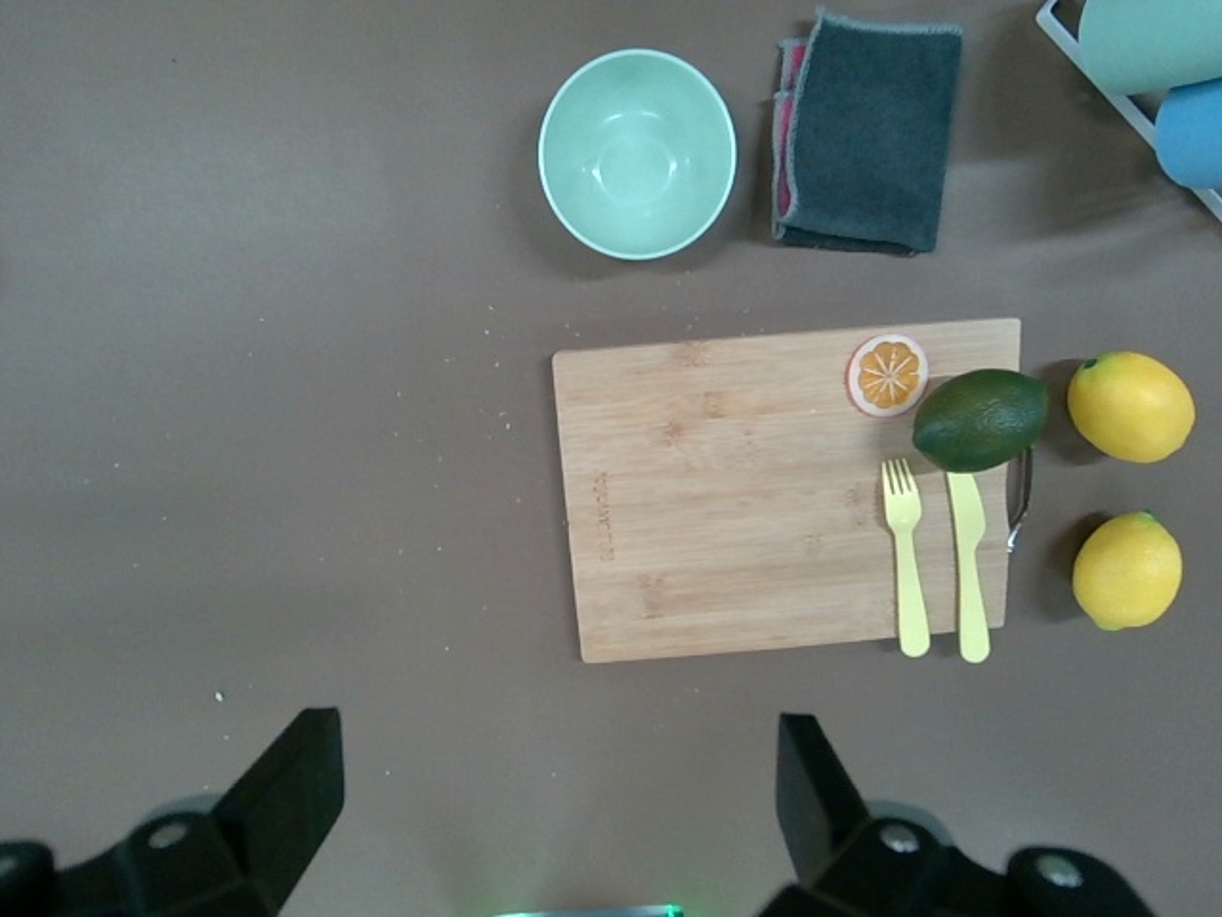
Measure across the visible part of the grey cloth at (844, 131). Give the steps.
Physical span ≈ 11.3 cm
Edge pixels: (780, 124), (947, 143)
Span in pixels = √((947 - 780)² + (143 - 124)²) = 168 px
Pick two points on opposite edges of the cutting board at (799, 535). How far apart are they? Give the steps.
Physical span ≈ 23.8 cm
Edge pixels: (785, 335), (808, 644)
Span in pixels = √((808 - 785)² + (644 - 335)²) = 310 px
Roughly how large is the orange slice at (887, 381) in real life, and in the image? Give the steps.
Physical span ≈ 5.6 cm
Edge pixels: (887, 335), (887, 415)
Span in pixels = 415 - 335 = 80 px
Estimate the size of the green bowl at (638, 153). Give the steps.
Physical span ≈ 12.0 cm
Edge pixels: (637, 50), (637, 258)
Span in pixels = 258 - 50 = 208 px
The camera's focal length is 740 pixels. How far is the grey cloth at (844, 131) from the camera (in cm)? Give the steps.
Depth = focal length × physical span / span in pixels = 740 × 11.3 / 168 = 49.8 cm
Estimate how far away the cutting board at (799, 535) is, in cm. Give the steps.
Depth = focal length × physical span / span in pixels = 740 × 23.8 / 310 = 56.8 cm
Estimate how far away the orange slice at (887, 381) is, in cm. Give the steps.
Depth = focal length × physical span / span in pixels = 740 × 5.6 / 80 = 51.8 cm
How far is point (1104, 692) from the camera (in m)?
0.599
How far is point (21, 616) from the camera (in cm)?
56.8
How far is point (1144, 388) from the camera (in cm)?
48.4
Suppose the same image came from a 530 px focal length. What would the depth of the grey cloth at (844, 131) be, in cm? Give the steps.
Depth = focal length × physical span / span in pixels = 530 × 11.3 / 168 = 35.6 cm
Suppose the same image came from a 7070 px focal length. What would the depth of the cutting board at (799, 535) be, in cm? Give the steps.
Depth = focal length × physical span / span in pixels = 7070 × 23.8 / 310 = 542.8 cm
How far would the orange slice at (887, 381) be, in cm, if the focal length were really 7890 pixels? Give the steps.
Depth = focal length × physical span / span in pixels = 7890 × 5.6 / 80 = 552.3 cm
